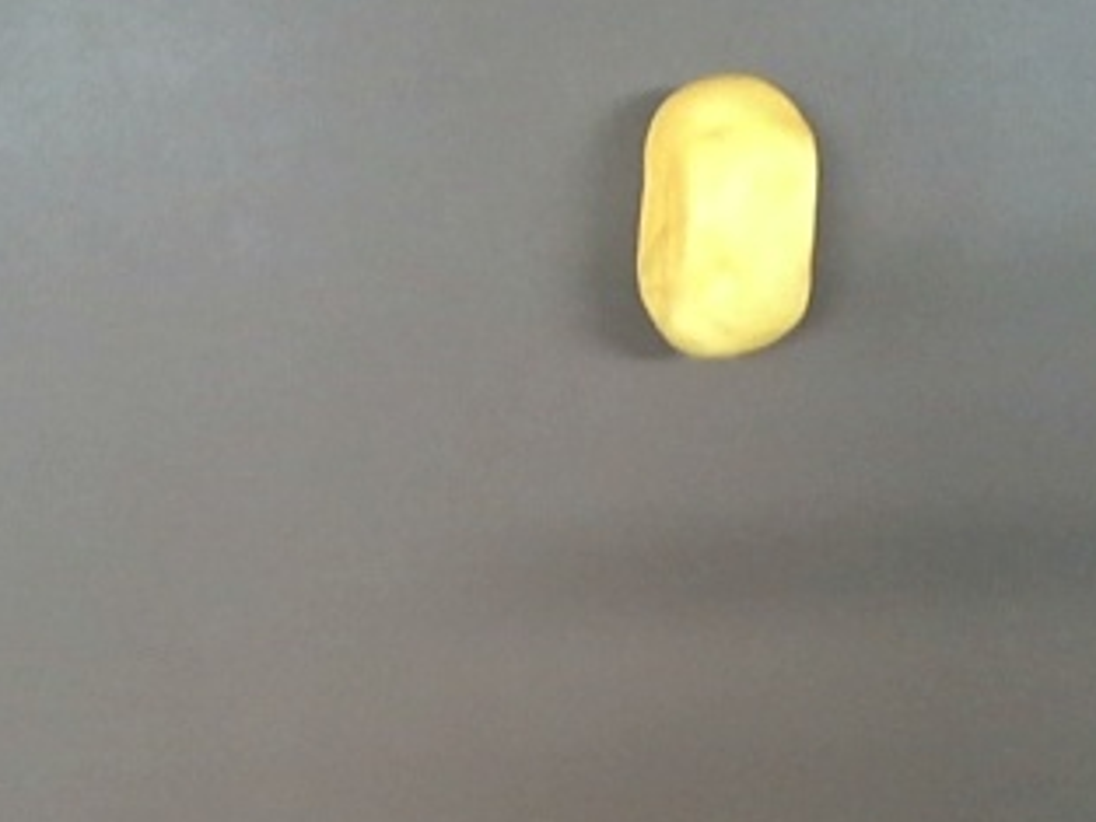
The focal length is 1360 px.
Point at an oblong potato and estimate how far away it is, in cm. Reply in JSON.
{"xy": [730, 215], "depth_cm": 44.0}
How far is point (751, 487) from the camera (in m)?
0.517
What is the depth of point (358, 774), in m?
0.559
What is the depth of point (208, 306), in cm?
50.3
